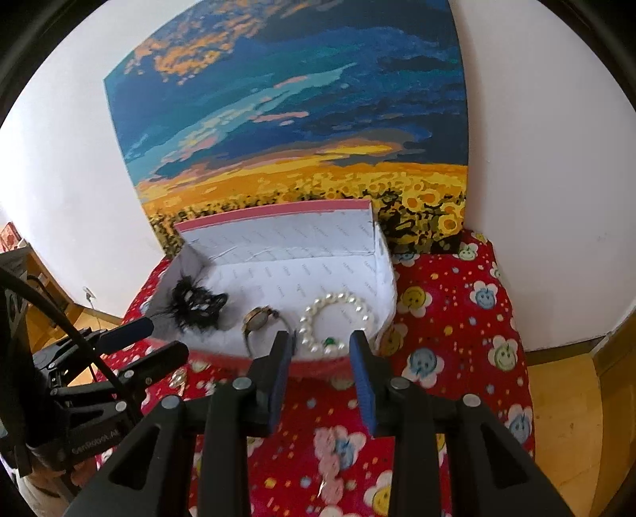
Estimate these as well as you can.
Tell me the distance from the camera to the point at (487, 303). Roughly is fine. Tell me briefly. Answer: 22cm, roughly.
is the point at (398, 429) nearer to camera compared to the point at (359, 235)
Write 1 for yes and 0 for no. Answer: 1
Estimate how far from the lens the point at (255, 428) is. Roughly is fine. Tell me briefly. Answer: Approximately 7cm.
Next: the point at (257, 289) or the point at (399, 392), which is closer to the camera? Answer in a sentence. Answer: Pretty sure it's the point at (399, 392).
